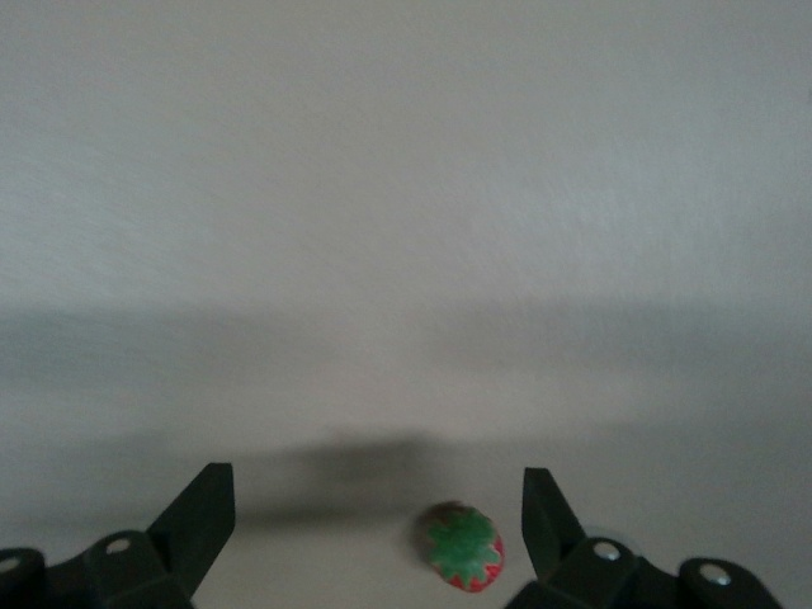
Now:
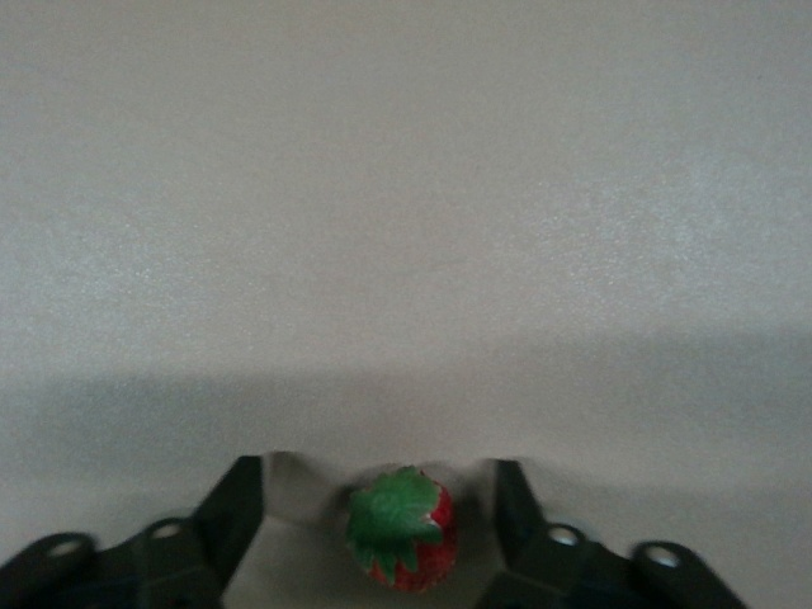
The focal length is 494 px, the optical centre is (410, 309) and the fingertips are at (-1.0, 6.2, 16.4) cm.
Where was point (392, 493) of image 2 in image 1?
[467, 530]
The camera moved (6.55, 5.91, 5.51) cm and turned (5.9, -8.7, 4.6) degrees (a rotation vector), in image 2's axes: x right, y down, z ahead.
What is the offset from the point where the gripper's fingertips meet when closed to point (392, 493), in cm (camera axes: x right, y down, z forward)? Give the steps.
In image 1: (467, 530)
Lens distortion: small
Without the rotation = (467, 530) rotated by (-5.9, 8.7, -4.6) degrees = (572, 594)
Disparity in x = 572 - 392 = 180 px
Pixels from centre = 572 - 410 = 162 px
Depth = (focal length * move right - pixels from centre * move ahead) / disparity = (494 * 6.55 - 162 * 5.51) / 180 = (3235.7 - 892.62) / 180 = 2343.08 / 180 = 13.0 cm
Right of the camera = (x - centre x) * depth / focal length = (392 - 410) * 13.0 / 494 = -0.5 cm
Down from the camera = (y - centre y) * depth / focal length = (493 - 309) * 13.0 / 494 = 4.8 cm
Offset = (right, down, depth) - fingertips = (-0.5, 4.8, 13.0) - (-1.0, 6.2, 16.4) = (0.5, -1.4, -3.4) cm
Between the fingers? maybe
